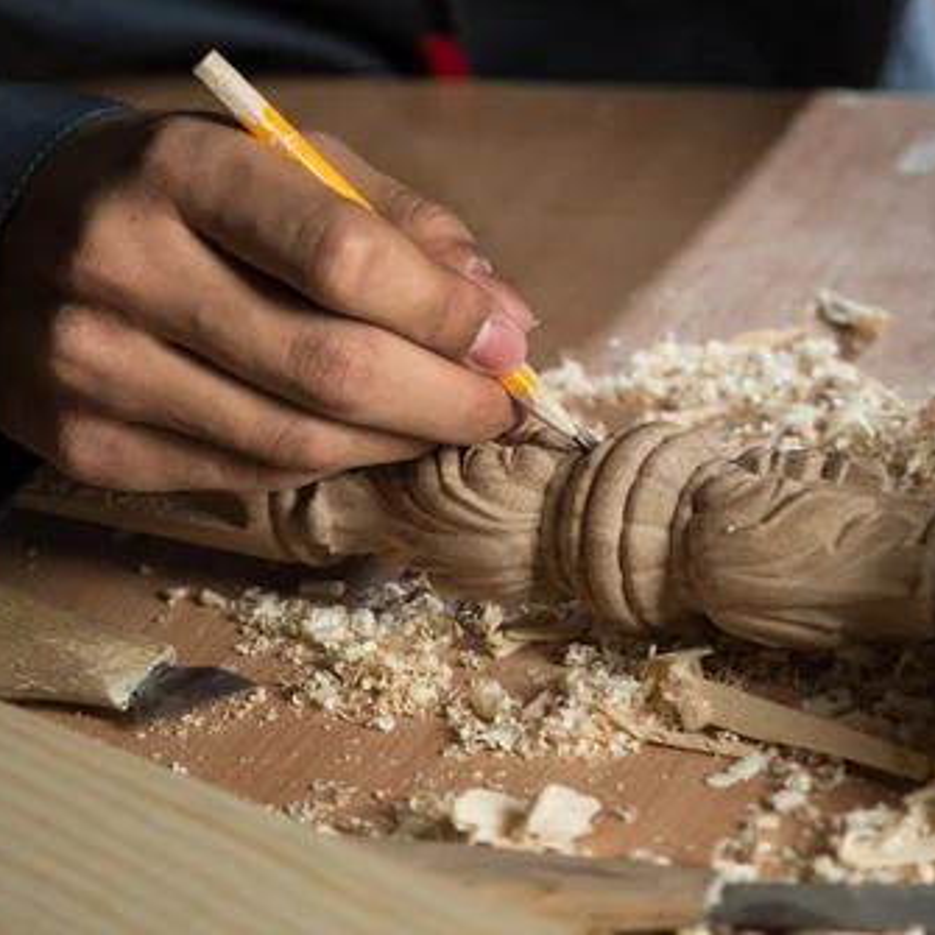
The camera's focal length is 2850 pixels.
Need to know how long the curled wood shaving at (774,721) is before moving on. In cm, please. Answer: Approximately 7 centimetres.
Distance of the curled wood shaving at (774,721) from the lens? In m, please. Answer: Approximately 0.63 metres.
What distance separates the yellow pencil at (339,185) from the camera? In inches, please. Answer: Approximately 26 inches.
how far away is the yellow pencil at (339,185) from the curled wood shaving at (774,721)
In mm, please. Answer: Approximately 158 millimetres.
